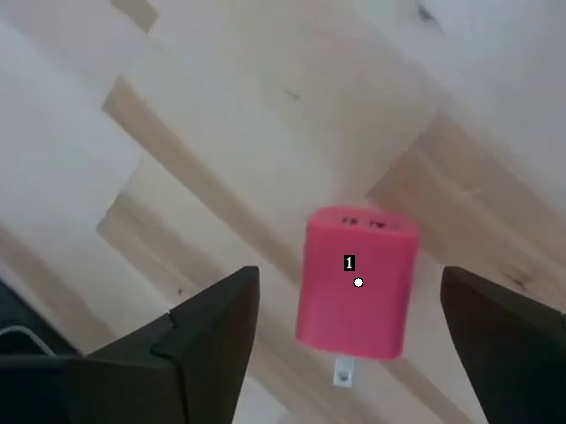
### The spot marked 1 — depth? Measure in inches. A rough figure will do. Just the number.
4

